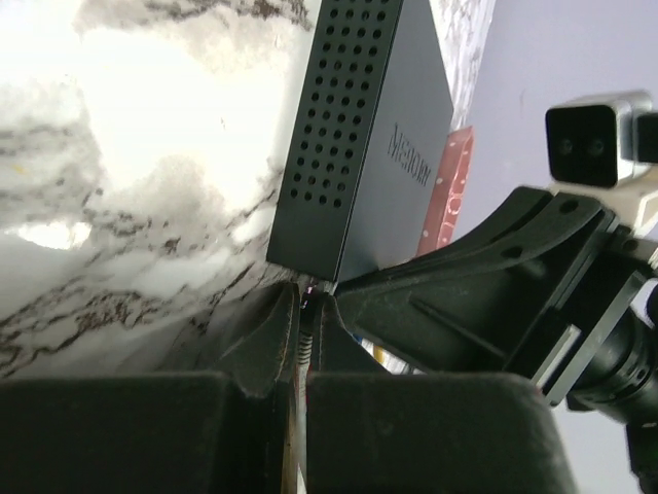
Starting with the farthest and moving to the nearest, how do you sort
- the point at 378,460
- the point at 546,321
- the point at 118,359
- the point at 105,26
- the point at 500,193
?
the point at 500,193
the point at 546,321
the point at 118,359
the point at 105,26
the point at 378,460

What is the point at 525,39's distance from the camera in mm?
600

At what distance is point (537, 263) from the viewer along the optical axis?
0.554 ft

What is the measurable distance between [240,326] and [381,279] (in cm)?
6.3

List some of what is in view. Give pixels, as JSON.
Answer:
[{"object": "thin ribbed cable", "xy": [305, 343]}]

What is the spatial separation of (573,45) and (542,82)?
6.0 cm

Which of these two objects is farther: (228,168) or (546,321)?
(546,321)

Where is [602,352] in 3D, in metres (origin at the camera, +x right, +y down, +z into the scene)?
(0.124, 0.046, 0.182)

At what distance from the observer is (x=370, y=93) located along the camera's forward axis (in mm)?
119

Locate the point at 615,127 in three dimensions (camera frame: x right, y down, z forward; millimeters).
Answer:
(130, -57, 182)

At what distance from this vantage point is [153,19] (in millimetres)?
69

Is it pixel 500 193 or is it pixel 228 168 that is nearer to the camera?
pixel 228 168

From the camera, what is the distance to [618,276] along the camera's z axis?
0.542 feet

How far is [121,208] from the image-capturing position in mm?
74

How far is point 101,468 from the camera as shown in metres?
0.03

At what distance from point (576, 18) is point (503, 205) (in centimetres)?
55.4

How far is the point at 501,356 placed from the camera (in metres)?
0.17
